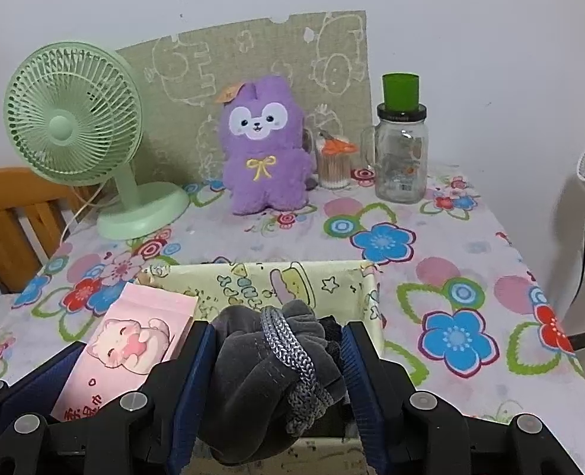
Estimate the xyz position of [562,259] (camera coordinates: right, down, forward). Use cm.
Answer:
(68.9, 5.5, 74.2)

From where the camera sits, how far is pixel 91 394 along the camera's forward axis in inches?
4.47

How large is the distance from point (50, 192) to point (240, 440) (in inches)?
30.45

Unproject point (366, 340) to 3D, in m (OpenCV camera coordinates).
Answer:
(0.023, 0.032, 0.108)

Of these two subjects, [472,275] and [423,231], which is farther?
[423,231]

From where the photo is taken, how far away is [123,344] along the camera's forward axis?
13.0 centimetres

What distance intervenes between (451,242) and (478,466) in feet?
1.335

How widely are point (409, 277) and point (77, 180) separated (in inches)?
18.15

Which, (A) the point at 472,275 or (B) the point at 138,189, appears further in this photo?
(B) the point at 138,189

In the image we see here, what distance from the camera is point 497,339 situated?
30.3 cm

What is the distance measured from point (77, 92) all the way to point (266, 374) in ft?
1.430

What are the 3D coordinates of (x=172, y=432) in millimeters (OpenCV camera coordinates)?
(-26, 43, 69)

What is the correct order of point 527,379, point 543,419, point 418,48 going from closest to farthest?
point 543,419
point 527,379
point 418,48

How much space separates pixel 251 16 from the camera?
0.512 meters

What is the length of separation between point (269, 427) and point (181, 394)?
40mm

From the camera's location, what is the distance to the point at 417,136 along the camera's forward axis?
1.554ft

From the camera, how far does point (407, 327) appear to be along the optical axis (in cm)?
33.6

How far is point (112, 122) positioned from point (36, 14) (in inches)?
15.61

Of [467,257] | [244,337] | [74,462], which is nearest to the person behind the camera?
[74,462]

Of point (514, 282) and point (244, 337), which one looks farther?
point (514, 282)

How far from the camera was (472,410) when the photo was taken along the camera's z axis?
24.9 centimetres

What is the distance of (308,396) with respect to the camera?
0.104m

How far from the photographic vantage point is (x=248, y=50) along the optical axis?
54.5 cm
